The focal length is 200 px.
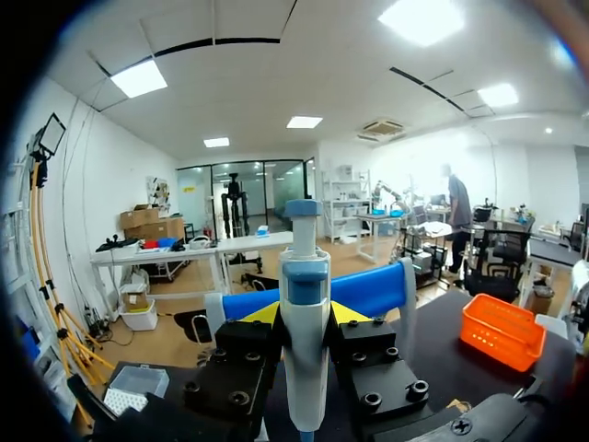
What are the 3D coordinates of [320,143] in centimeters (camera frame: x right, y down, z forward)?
(42.9, -222.8, 463.3)

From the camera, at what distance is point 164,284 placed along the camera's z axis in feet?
7.75

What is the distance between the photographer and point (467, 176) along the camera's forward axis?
142.67 inches

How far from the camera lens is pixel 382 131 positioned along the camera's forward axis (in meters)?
3.68

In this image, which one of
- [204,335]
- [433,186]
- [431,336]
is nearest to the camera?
[431,336]

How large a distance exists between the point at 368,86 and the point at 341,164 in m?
2.80

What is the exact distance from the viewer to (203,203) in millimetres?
5219

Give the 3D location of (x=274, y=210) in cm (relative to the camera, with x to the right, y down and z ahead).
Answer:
(-88.7, -60.9, 588.6)

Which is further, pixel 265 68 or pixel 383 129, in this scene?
pixel 383 129

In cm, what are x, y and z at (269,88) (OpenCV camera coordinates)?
(-46.2, -188.4, 207.3)

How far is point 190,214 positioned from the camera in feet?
16.81

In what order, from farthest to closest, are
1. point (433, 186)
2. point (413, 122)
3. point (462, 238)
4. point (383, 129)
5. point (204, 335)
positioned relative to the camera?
point (433, 186), point (383, 129), point (413, 122), point (462, 238), point (204, 335)

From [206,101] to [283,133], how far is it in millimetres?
2190

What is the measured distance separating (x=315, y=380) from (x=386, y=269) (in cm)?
22.2

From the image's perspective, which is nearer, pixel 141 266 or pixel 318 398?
pixel 318 398

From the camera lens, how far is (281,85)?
200.3 centimetres

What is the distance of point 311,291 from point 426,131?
464.6cm

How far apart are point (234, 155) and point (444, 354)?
6077 mm

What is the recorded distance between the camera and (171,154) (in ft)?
13.33

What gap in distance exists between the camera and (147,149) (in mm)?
2850

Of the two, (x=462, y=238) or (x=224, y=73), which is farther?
(x=462, y=238)

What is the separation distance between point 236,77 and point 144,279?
9.502 ft

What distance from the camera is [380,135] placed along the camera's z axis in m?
4.05
